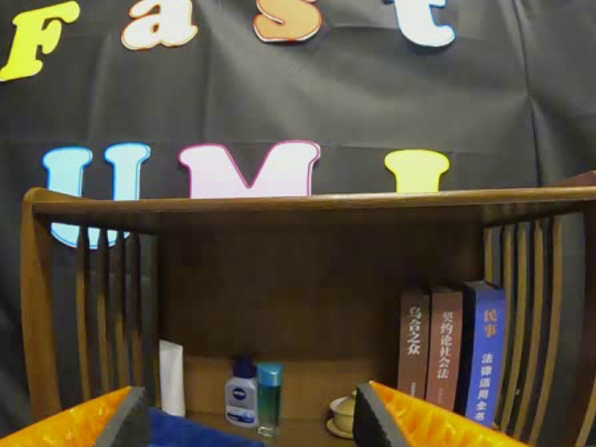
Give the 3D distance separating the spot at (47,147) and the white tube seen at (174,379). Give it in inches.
32.6 inches
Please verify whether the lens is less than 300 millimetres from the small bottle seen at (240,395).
no
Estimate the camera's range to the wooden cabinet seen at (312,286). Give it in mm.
686 millimetres
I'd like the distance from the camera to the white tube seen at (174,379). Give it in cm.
61.2 centimetres
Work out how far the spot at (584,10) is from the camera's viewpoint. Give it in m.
0.829 metres
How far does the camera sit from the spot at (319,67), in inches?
40.6 inches
